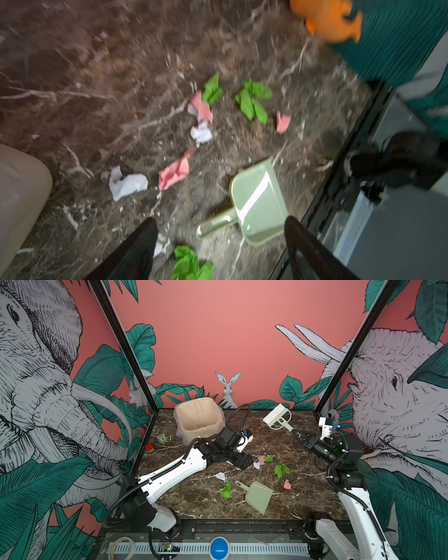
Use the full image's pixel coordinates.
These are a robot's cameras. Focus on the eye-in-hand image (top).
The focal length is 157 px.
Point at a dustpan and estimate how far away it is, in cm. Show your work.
Location: (257, 201)
Edges: (196, 235), (281, 192)
Size in the image = √((281 - 196)² + (235 - 192)²) = 95 px
True size ≈ 18.6 cm
Depth = focal length · true size / size in the image = 157 · 18.6 / 95 = 30.7 cm
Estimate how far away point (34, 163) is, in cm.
22.4
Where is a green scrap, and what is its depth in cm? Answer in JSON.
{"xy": [189, 264], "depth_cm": 24.6}
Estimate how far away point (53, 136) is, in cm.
25.9
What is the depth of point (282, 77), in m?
0.394
